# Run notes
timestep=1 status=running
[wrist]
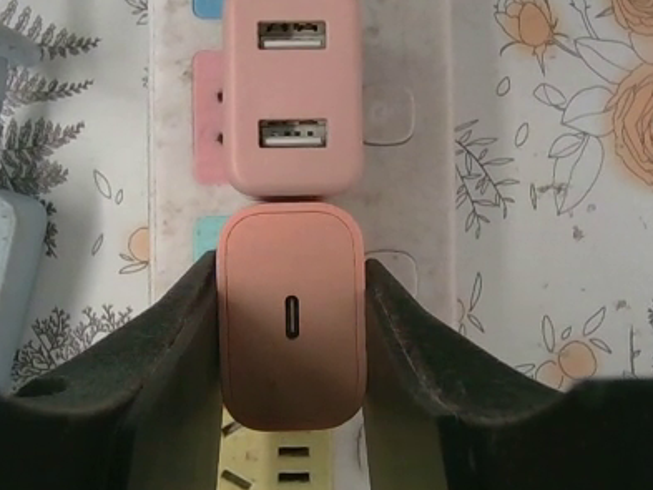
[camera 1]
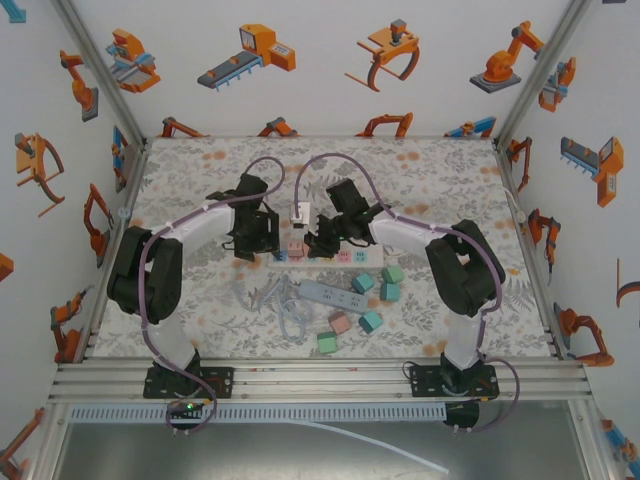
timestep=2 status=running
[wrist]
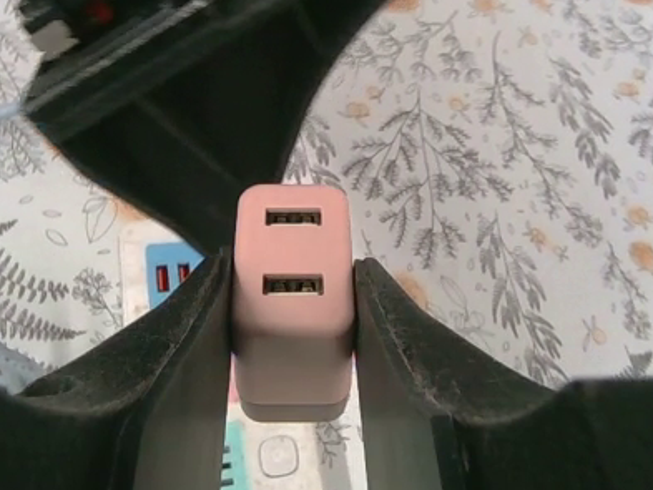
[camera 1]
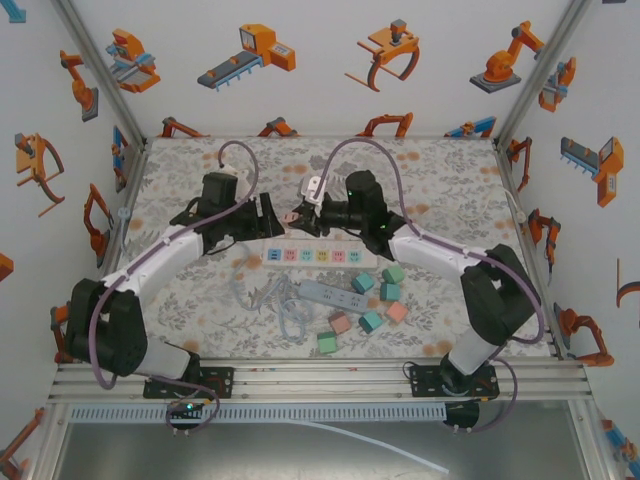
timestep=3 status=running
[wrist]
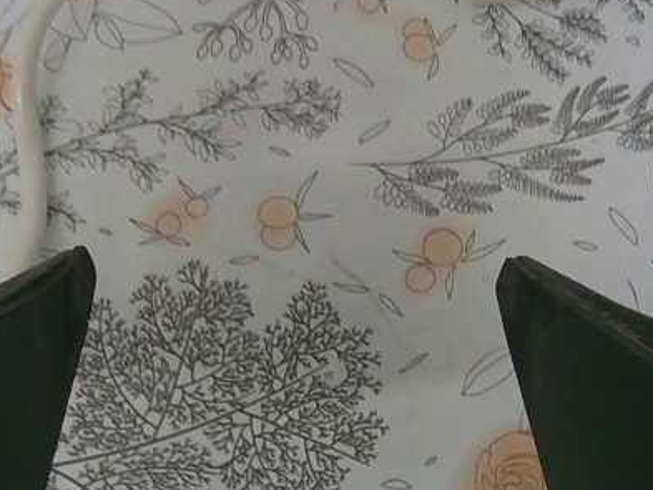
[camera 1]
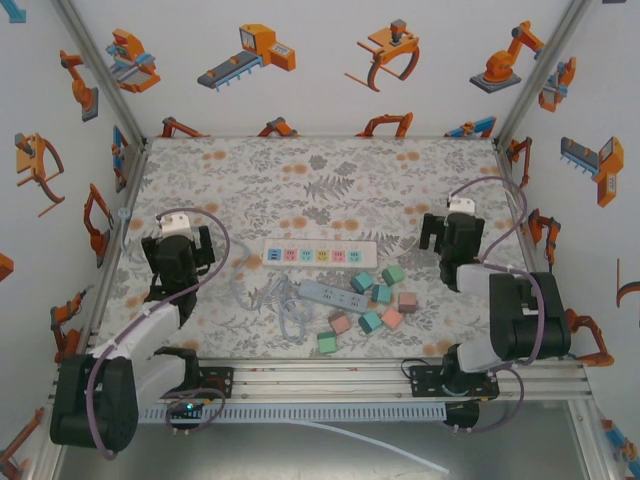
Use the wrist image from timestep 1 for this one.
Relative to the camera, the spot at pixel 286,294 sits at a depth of 0.122 meters.
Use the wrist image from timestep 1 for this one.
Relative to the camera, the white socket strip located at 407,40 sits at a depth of 0.164 meters.
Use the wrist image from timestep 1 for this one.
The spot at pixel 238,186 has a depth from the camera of 0.119 meters.
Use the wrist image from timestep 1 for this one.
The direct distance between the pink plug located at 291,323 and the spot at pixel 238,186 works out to 0.027 meters.
